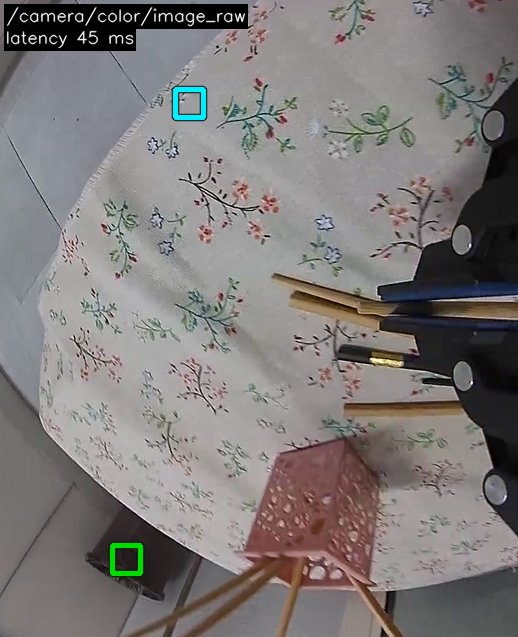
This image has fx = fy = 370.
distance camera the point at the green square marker approximately 796 mm
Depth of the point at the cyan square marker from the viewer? approximately 178 mm
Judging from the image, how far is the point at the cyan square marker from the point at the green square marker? approximately 1047 mm
